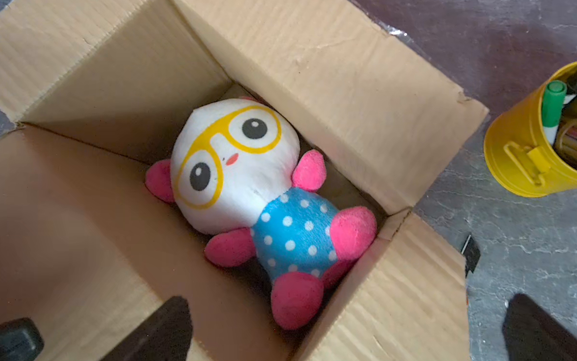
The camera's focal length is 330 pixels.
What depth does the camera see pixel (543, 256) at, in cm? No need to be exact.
31
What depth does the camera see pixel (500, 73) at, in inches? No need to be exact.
13
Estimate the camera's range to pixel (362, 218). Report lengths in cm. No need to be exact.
27
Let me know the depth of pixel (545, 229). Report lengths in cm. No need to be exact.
31
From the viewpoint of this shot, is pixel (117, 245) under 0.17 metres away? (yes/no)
No
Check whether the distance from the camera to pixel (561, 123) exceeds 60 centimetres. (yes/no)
No
